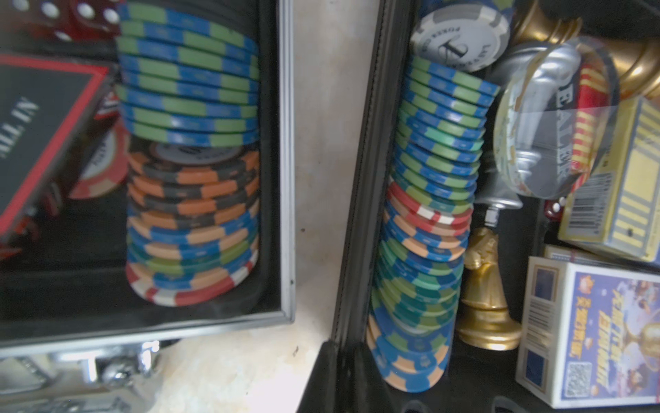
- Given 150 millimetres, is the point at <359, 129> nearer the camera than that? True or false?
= true
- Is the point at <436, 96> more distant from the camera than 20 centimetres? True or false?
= false
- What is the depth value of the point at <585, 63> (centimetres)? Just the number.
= 10.2
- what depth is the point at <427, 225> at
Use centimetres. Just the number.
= 9.3
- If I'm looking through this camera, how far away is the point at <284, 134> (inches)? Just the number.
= 3.2
